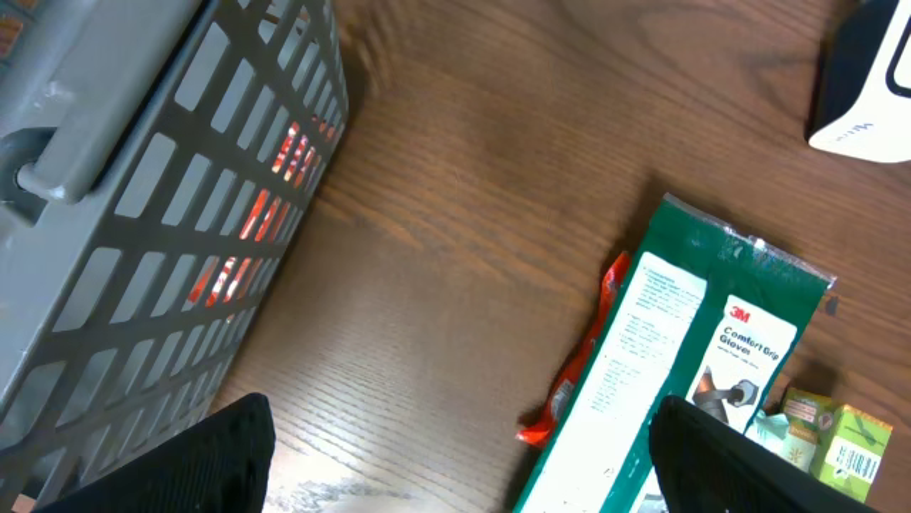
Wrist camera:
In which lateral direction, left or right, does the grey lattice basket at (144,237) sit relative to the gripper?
left
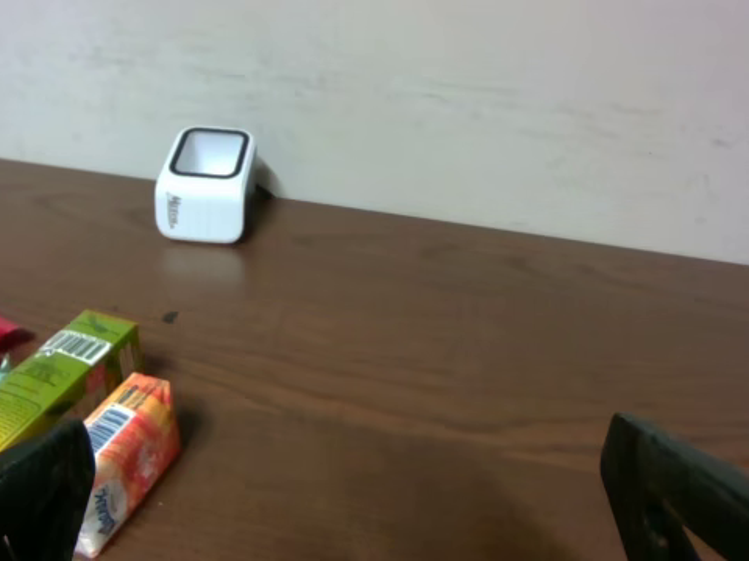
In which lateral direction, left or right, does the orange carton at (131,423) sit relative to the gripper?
left
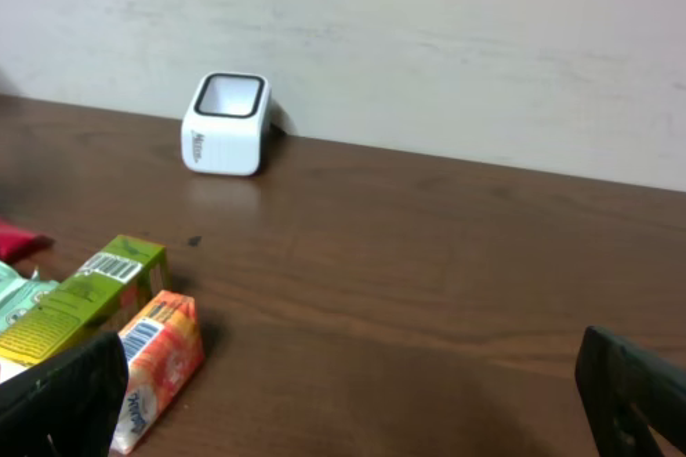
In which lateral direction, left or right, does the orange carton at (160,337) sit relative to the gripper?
left
